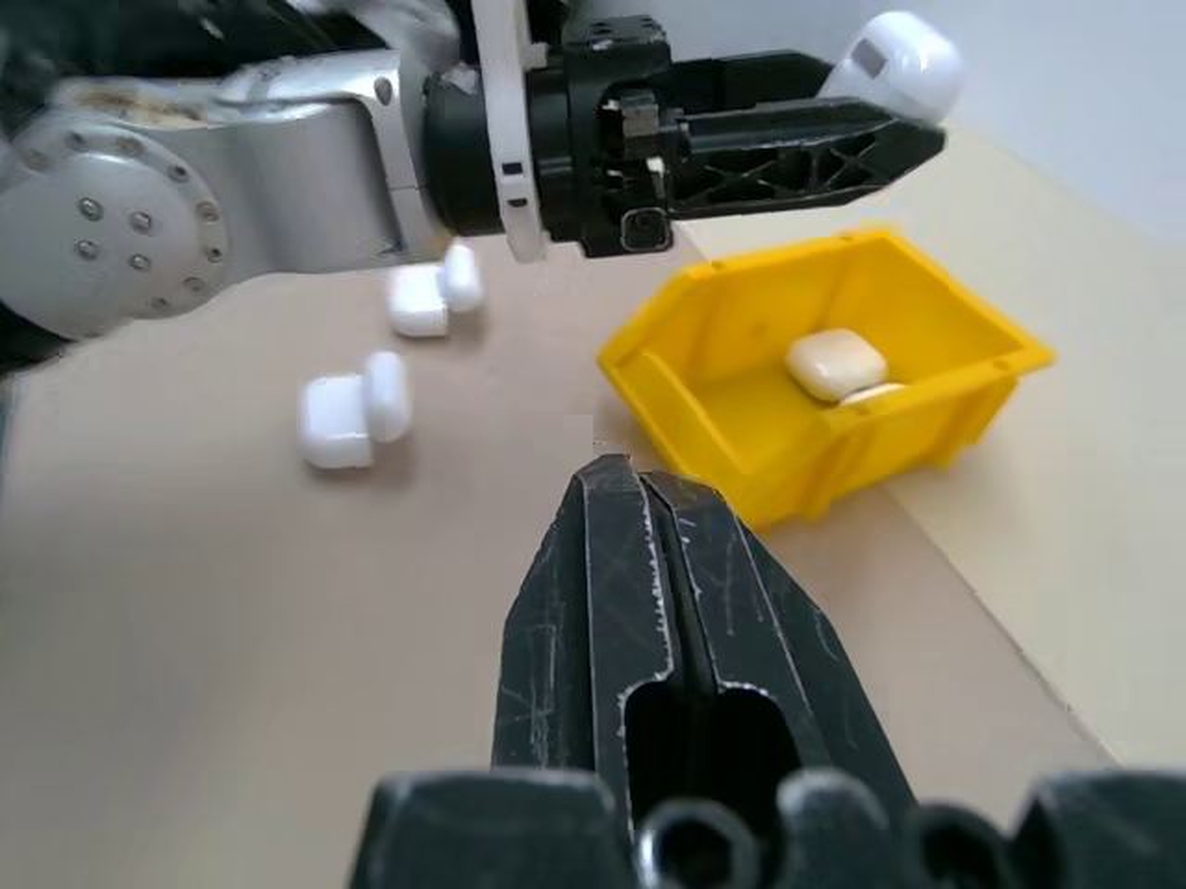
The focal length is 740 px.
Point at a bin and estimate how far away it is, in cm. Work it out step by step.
Position in the image: (697, 369)
Edge pixels: (714, 262), (918, 466)
Span in pixels = √((918 - 714)² + (466 - 262)²) = 288 px
Physical span ≈ 14.1 cm
Depth = focal length · physical span / span in pixels = 740 · 14.1 / 288 = 36.2 cm
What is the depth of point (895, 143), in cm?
18.5
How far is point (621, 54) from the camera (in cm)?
18.8
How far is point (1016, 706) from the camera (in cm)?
29.1
